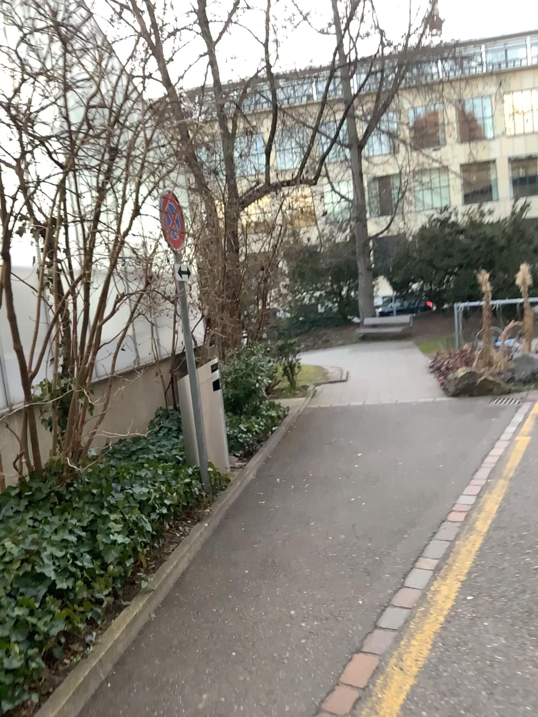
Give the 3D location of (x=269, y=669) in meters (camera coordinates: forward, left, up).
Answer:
(2.47, -0.01, -1.33)

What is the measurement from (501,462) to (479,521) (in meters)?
1.18

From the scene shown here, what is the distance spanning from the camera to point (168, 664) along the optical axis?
2.57m

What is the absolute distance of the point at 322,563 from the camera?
3398 millimetres

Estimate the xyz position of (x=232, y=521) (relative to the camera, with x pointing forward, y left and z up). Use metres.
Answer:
(4.18, 0.25, -1.20)

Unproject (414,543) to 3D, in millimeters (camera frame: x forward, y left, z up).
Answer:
(3561, -880, -1155)

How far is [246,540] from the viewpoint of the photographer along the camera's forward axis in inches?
150

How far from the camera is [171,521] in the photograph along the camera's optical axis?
3.87 metres

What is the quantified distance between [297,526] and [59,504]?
60.3 inches

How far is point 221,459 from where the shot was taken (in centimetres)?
472

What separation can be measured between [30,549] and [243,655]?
3.81 feet

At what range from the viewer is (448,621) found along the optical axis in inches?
106

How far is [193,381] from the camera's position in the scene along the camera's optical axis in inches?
186

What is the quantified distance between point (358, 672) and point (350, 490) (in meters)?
2.22

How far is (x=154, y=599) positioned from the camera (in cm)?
302

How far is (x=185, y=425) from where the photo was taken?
464cm

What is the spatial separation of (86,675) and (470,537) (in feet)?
7.45
